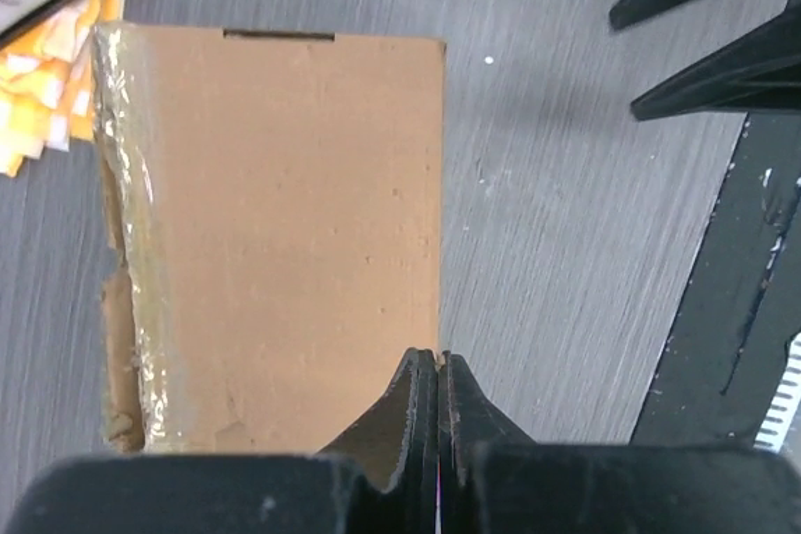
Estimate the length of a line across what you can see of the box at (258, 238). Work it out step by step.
Physical size ≈ 19.8 cm
Opposite edges: (109, 236), (438, 241)
Size in the image = √((438 - 109)² + (241 - 236)²) = 329 px
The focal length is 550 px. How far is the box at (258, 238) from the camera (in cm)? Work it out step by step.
Distance = focal length · physical size / size in the image = 550 · 19.8 / 329 = 33.1 cm
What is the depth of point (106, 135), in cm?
31.0
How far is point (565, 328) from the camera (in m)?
0.413
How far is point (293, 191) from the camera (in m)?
0.316
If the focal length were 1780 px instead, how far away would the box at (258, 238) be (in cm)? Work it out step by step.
Distance = focal length · physical size / size in the image = 1780 · 19.8 / 329 = 107.1 cm
